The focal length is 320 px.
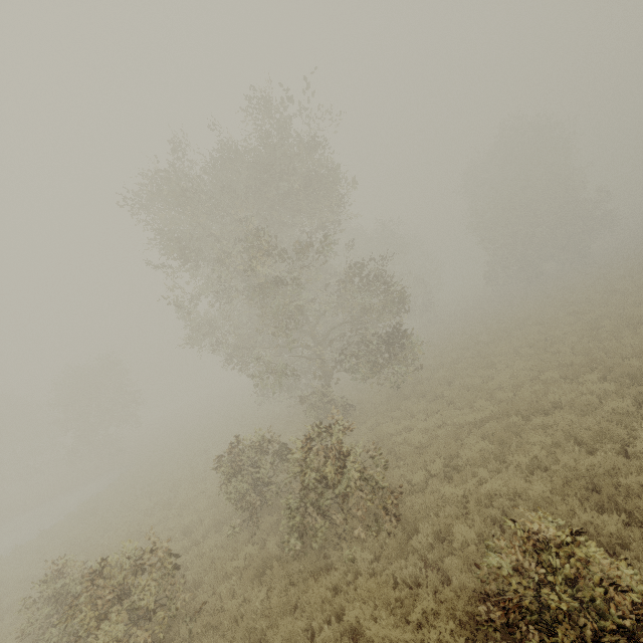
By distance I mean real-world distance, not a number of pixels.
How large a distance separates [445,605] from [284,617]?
3.14m

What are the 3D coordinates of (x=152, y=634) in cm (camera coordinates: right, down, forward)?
(-404, 747, 767)

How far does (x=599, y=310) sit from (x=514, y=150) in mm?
28883

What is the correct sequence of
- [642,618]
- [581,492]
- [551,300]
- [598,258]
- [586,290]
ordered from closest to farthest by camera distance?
1. [642,618]
2. [581,492]
3. [586,290]
4. [551,300]
5. [598,258]

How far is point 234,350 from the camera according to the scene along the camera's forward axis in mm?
18469

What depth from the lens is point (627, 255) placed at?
101 feet

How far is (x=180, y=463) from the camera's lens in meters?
22.7

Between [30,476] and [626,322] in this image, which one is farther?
[30,476]

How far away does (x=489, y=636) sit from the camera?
190 inches

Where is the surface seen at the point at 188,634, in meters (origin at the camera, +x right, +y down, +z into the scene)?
(-2.95, 6.93, 7.12)

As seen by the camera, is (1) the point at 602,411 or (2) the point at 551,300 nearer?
(1) the point at 602,411

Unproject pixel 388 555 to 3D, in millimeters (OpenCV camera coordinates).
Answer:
(1453, 5080, 6992)

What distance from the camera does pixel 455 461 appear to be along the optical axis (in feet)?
31.5

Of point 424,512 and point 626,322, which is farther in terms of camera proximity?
point 626,322

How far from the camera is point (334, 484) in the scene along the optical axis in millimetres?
7926

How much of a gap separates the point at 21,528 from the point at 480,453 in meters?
33.6

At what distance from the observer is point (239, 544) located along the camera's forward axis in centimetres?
939

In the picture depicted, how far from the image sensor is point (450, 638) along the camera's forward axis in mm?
4941

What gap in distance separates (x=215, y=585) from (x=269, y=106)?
1857 cm

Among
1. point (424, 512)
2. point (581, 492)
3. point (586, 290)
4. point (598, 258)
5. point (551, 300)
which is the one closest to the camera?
point (581, 492)

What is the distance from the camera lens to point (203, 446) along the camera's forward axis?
2403 centimetres
